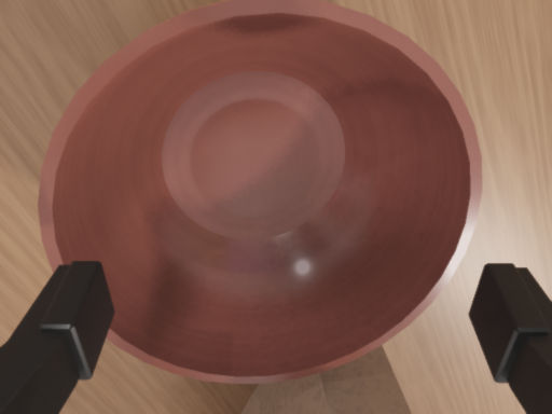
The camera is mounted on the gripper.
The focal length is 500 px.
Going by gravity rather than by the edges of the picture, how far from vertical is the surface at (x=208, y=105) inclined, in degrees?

About 84°

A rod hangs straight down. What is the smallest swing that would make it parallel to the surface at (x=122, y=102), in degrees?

About 29°

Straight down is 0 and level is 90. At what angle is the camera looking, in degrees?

About 31°

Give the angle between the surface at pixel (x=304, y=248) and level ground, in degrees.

About 40°

